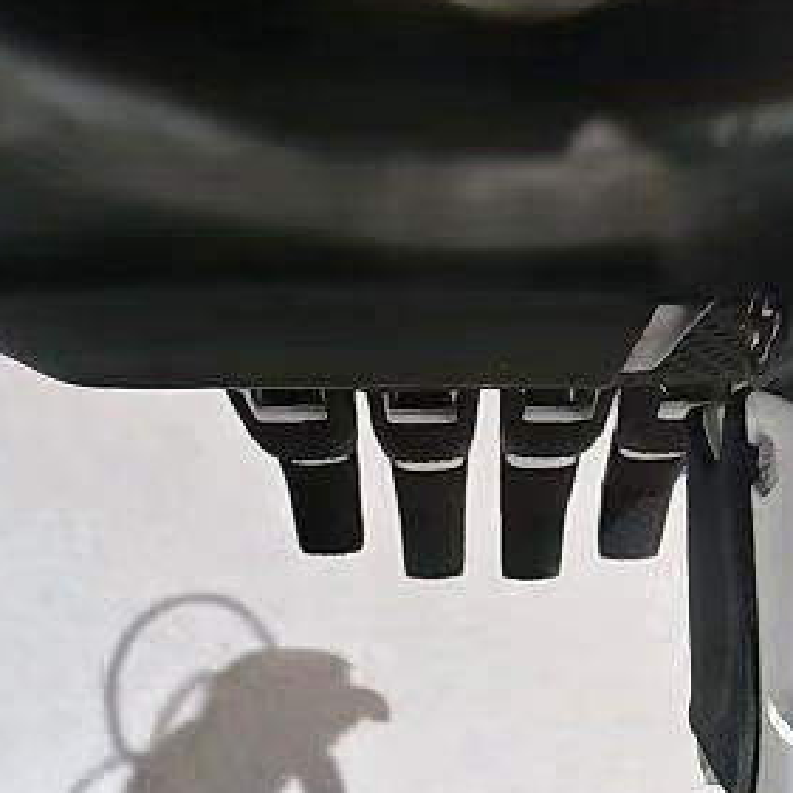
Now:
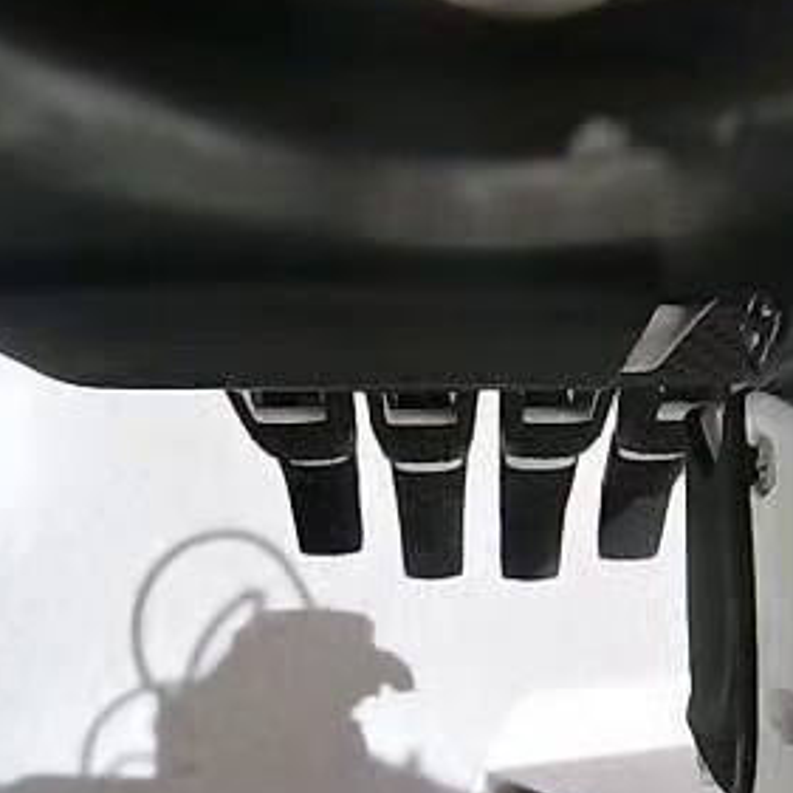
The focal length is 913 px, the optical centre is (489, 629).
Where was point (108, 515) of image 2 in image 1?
out of view
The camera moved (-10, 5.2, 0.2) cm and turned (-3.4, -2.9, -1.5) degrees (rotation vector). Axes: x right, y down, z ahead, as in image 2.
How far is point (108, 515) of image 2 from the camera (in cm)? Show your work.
Match in image 1: out of view, so can't triangulate
Depth ~ 37.7 cm
